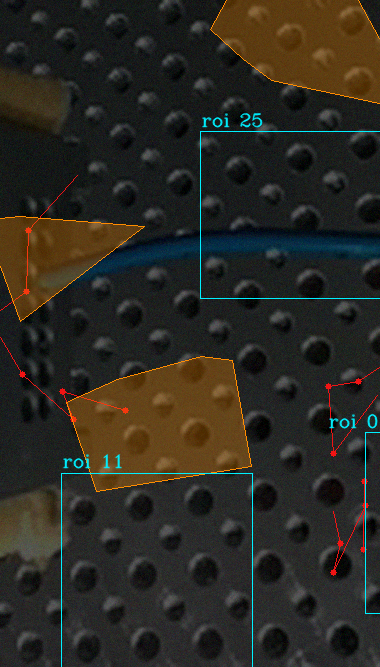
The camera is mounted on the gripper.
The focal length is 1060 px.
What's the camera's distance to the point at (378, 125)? Depth: 0.315 m.
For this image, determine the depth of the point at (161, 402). Roughly 0.334 m.
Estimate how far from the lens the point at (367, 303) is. Close to 0.309 m.
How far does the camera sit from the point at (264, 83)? Its depth is about 0.337 m.
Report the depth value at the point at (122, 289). Around 0.343 m.
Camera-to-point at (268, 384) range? Looks like 0.317 m.
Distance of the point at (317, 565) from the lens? The depth is 0.303 m.
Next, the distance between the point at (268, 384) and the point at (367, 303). roughly 0.038 m
